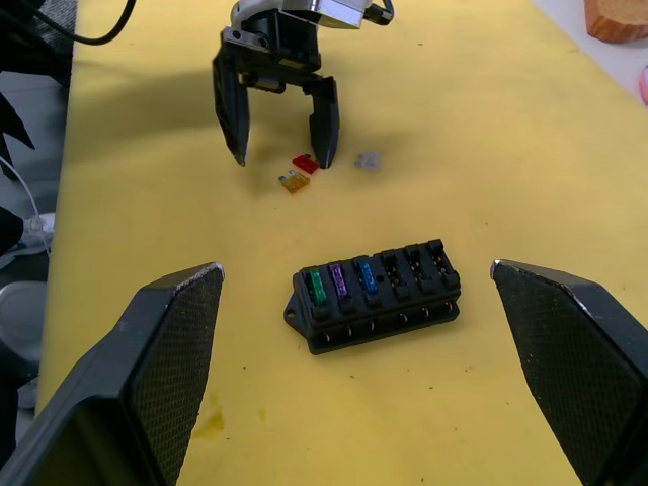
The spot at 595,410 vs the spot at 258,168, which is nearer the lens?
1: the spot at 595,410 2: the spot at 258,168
1

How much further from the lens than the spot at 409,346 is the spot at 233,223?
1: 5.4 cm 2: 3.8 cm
2

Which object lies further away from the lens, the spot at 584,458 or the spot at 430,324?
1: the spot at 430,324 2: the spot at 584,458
1

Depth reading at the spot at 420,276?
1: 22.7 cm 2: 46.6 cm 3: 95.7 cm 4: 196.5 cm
1

